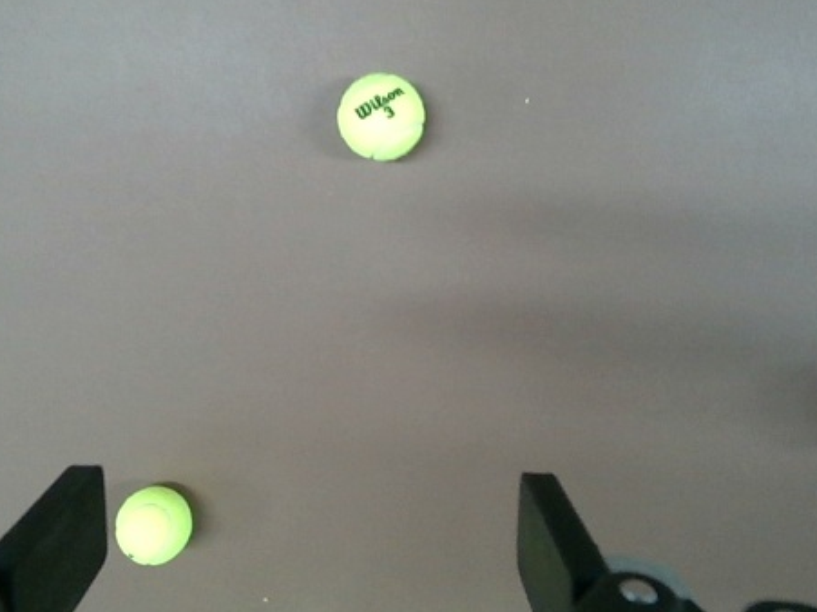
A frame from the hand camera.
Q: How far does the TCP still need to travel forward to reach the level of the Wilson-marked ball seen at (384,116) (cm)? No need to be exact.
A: 38
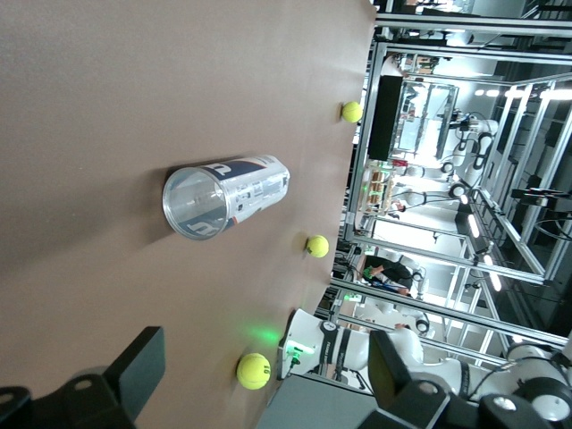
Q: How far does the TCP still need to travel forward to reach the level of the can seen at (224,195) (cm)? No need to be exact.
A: 18
